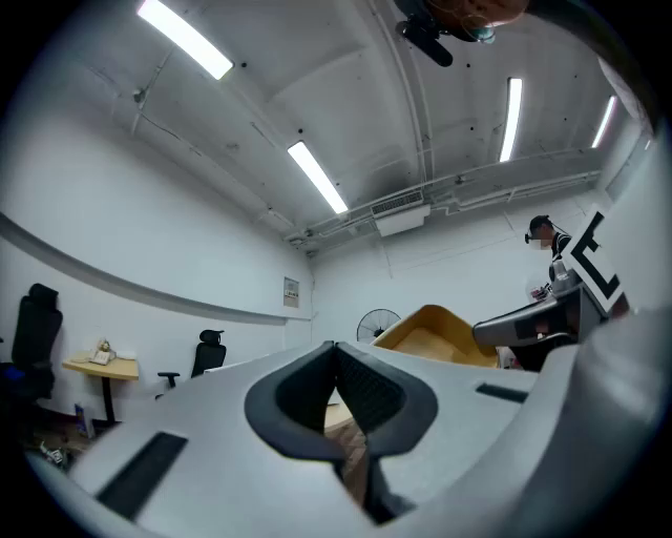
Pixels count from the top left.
> At what distance from the camera does the spot at (353, 333) appear?
approx. 3.06 m
> How far apart are the spot at (293, 240) and the spot at (382, 207) in real space, point to point?
approx. 2.01 m
> Along the viewing direction, how far away is the spot at (225, 180)?
approx. 1.85 m
> what is distance of the spot at (223, 355) to the camera
approx. 1.30 m
> Taking depth into account, what's the distance between the spot at (353, 333) and the spot at (223, 355)?
approx. 2.37 m
> Let me know the depth of the spot at (289, 266).
approx. 3.29 m
> Need depth of the spot at (327, 136) from the camera.
approx. 1.83 m
> Please determine how far apart the spot at (289, 266) and the spot at (225, 180) are.
approx. 2.00 m
